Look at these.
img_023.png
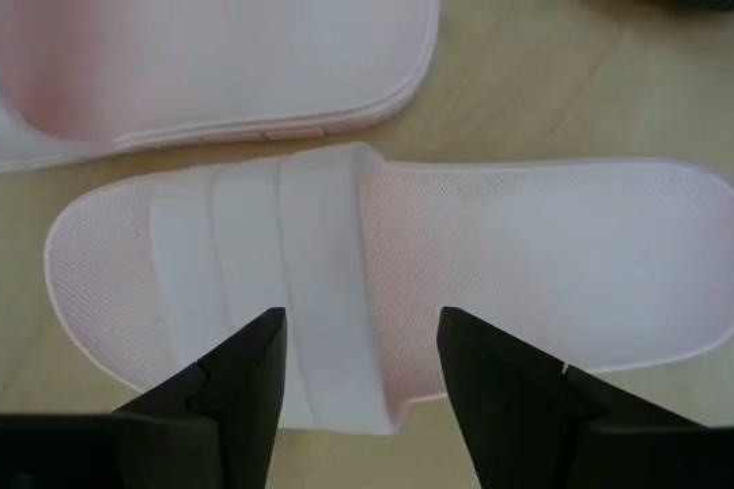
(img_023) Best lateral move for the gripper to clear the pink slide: left.
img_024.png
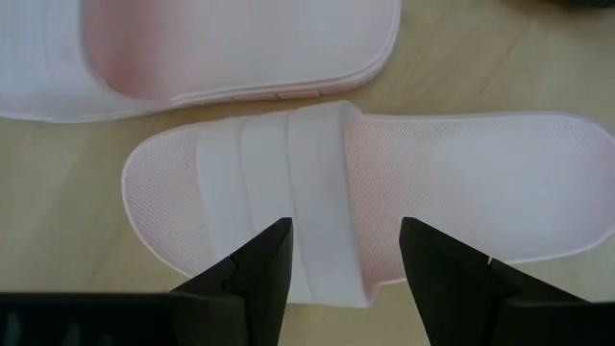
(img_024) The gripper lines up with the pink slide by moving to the right.
